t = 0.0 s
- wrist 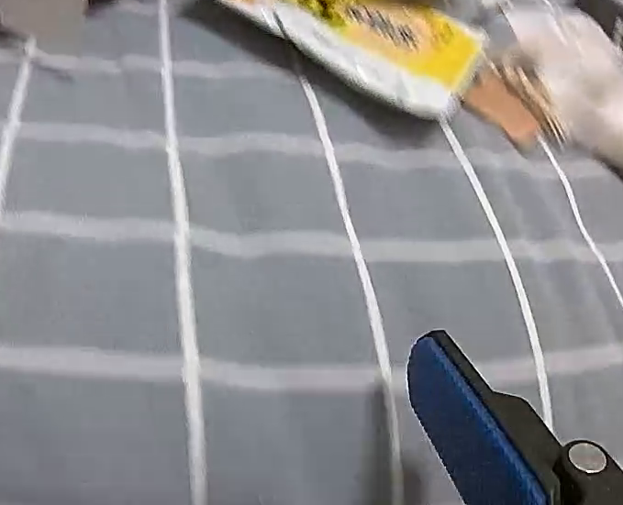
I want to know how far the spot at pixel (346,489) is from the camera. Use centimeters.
13.0 cm.
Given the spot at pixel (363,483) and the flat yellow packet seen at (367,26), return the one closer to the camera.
The spot at pixel (363,483).
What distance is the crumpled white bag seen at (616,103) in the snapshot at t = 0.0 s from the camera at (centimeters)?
22.1 cm.
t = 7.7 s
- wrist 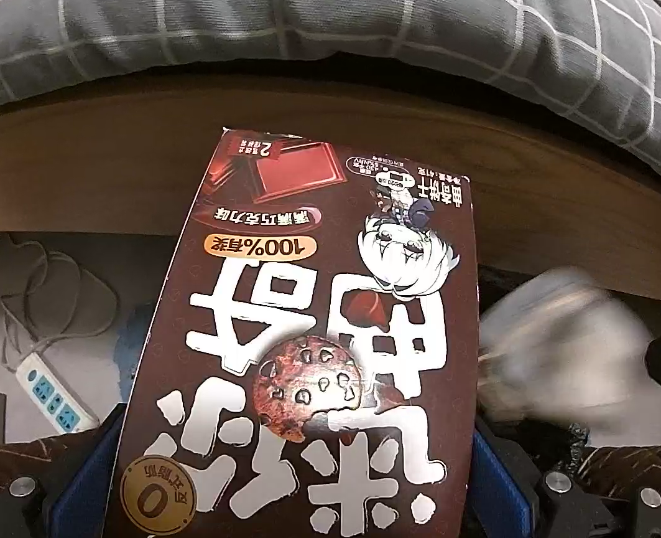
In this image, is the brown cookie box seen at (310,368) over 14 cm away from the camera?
No.
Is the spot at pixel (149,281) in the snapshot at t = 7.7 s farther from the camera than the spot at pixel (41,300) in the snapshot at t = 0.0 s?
Yes.
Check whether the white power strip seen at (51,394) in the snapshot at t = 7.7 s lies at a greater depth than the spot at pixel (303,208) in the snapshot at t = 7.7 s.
Yes.
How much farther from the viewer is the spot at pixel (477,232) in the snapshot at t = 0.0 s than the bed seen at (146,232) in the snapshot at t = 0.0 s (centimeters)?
3.4 cm.
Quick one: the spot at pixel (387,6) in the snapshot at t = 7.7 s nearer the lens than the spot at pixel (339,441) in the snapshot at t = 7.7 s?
No.
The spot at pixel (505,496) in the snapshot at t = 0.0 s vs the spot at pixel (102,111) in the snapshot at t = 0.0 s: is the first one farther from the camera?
No.
